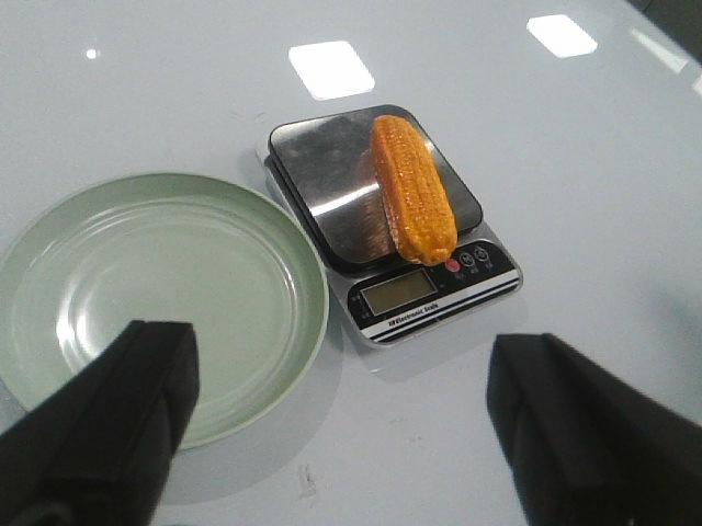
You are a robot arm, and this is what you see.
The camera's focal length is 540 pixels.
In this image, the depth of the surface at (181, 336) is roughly 0.101 m.
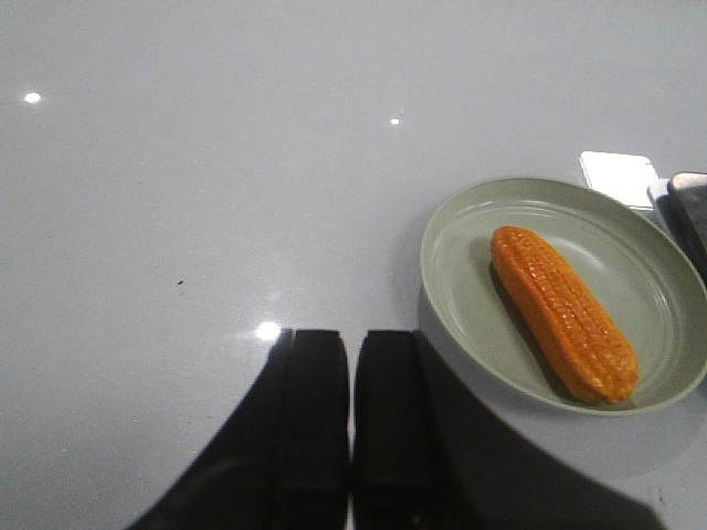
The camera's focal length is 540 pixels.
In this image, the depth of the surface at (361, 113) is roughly 0.521 m.
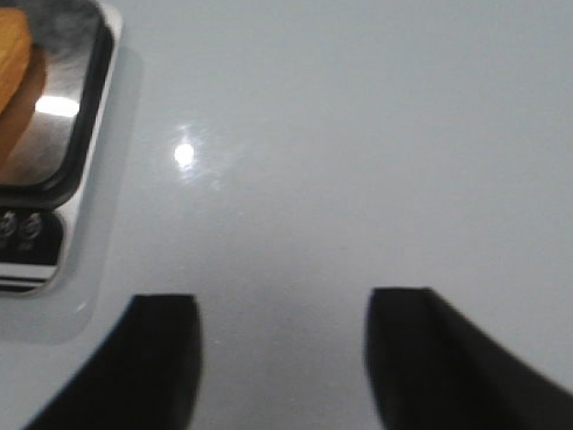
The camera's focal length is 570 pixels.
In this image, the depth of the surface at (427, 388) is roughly 0.104 m.
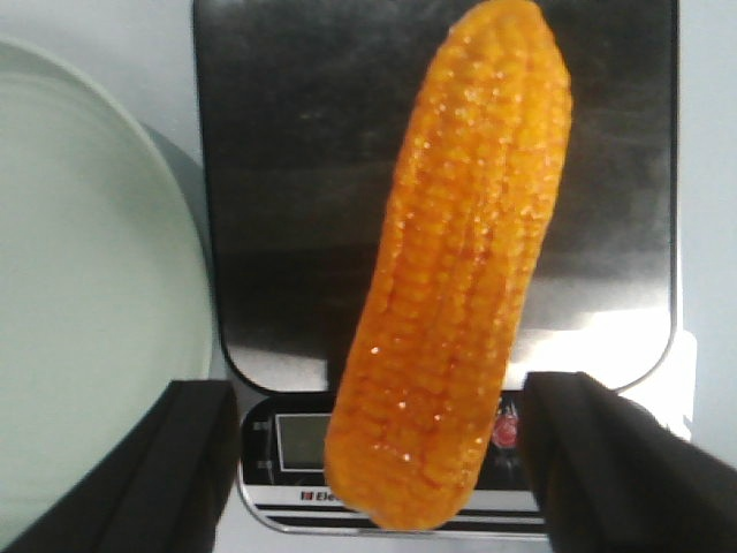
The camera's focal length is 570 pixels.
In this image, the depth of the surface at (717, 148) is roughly 0.187 m.
